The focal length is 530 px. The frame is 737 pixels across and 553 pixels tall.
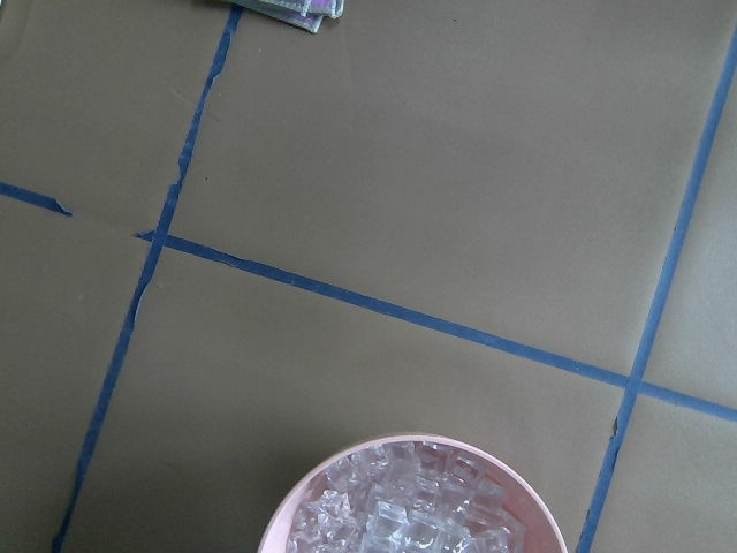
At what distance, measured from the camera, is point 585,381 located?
0.432 m

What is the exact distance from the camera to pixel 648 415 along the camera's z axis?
431 millimetres

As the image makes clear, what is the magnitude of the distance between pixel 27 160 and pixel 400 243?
1.034 feet

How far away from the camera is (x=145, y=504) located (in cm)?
43.0

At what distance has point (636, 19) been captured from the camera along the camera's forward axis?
43.9 cm

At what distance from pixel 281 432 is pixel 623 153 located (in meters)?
0.360

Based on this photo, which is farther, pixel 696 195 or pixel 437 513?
pixel 696 195

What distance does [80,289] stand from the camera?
0.435m

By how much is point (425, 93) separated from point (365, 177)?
8.5 centimetres

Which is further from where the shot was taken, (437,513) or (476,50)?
(476,50)

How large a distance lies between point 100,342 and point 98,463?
98mm

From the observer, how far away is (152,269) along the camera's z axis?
43.6 centimetres

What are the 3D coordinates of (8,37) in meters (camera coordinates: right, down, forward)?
(-0.301, -0.198, 0.440)

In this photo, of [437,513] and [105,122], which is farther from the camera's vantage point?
[105,122]

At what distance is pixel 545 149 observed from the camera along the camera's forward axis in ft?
1.433

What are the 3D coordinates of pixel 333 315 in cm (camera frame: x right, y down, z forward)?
(-3.0, 3.3, 43.4)

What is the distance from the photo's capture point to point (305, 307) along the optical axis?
43.4cm

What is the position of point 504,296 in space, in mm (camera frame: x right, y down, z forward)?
(110, 18, 434)

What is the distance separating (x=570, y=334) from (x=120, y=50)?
0.438 metres

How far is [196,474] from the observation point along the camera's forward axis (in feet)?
1.412

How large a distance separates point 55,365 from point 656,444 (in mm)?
493
